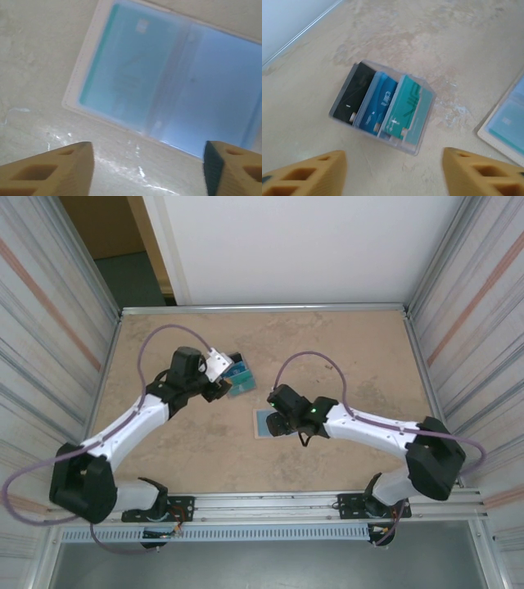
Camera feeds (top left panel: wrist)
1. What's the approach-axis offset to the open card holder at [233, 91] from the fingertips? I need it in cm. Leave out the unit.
7.4
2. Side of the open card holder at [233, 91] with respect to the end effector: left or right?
right
